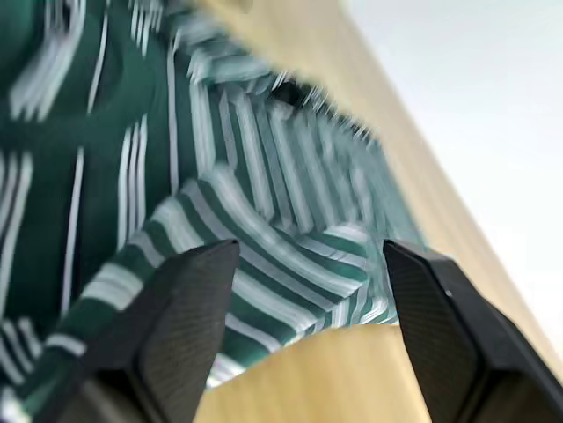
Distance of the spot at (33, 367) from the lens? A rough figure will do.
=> Looks like 112 mm.
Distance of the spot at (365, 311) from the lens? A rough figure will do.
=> Looks like 223 mm.
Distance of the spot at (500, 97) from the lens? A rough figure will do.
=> Looks like 552 mm.
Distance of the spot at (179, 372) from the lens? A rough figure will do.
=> Looks like 64 mm.
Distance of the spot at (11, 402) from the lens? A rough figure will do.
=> Looks like 102 mm.
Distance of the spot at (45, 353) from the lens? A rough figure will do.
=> Looks like 112 mm.
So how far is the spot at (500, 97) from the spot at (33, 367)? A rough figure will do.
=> It's about 782 mm.
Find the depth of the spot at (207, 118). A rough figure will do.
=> Close to 224 mm.
